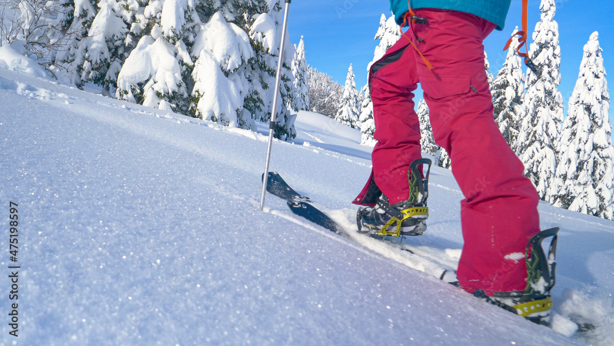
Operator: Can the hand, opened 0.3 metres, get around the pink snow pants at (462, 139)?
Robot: no
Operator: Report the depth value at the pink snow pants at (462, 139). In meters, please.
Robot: 1.24
